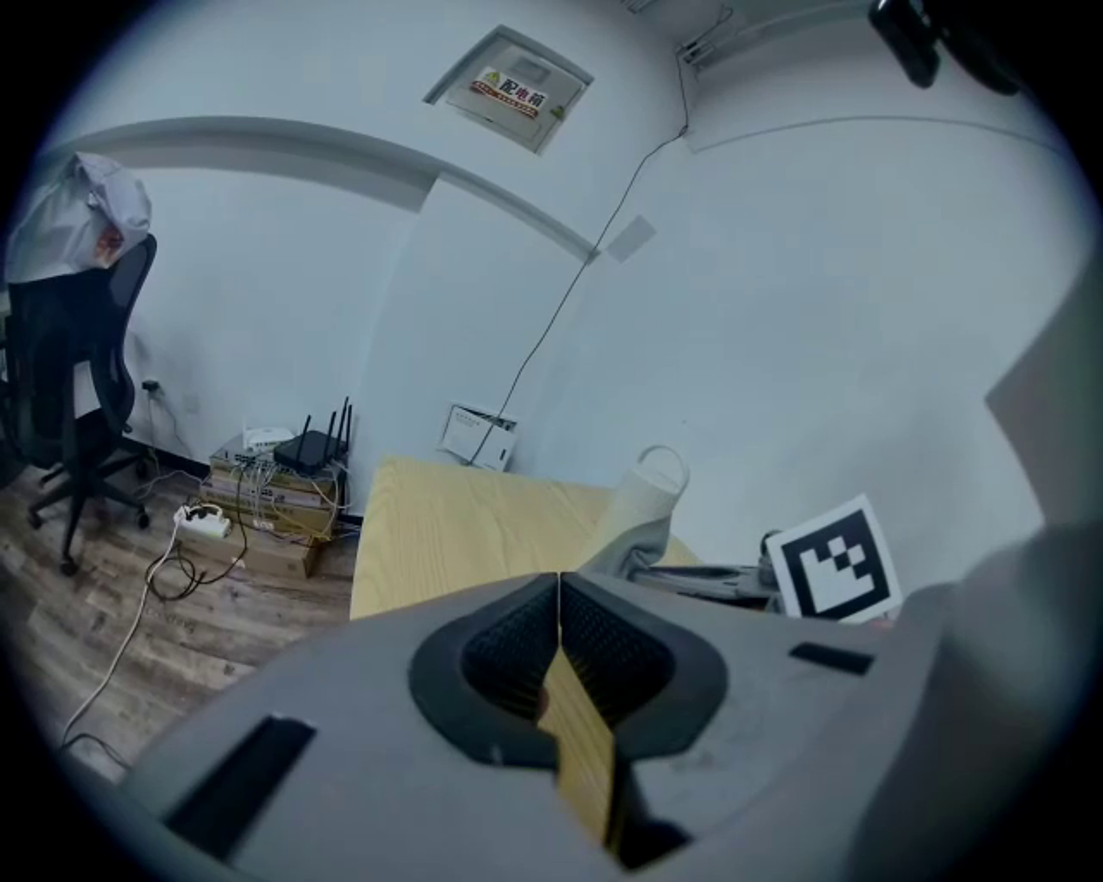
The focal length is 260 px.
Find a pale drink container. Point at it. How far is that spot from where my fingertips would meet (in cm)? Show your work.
Where the fingertips would meet: at (570, 560), depth: about 11.0 cm
Pale drink container: at (652, 491), depth: about 22.2 cm
Forward = object depth - fingertip depth = 22.2 - 11.0 = 11.2 cm
Right of the fingertips: about 8.1 cm
Down from the fingertips: about -0.8 cm
Distance = sqrt(forward^2 + right^2 + down^2) = sqrt(11.2^2 + 8.1^2 + (-0.8)^2) = 13.8 cm
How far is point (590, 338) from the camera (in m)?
1.00
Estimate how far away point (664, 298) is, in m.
0.72
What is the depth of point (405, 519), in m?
0.29
